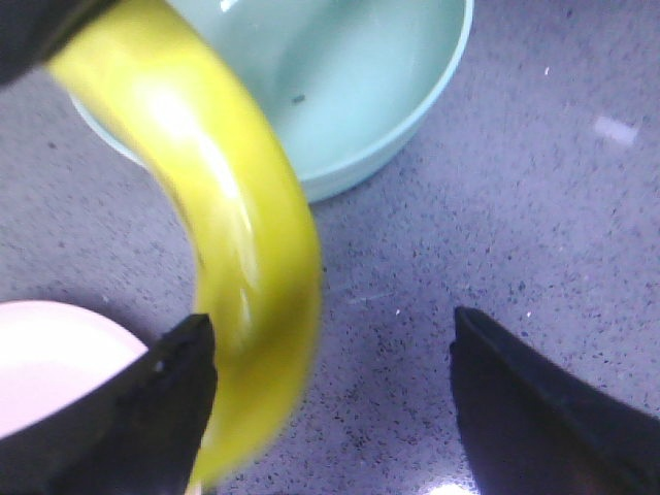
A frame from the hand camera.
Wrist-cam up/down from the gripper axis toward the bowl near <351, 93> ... Up.
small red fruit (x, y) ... Small red fruit not visible.
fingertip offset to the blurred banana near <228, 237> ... Left 25 mm, up 25 mm and forward 20 mm.
